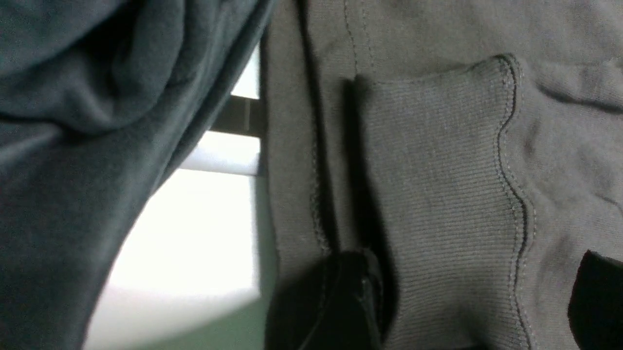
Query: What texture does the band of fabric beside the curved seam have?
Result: Fine ribbing
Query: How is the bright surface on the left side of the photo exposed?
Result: It is overexposed, with its brightest part washed out to white.
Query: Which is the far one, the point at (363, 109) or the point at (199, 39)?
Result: point at (363, 109)
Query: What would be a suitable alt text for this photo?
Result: A close-up of dark grey and bluish-grey fabric garments lying over a pale surface.
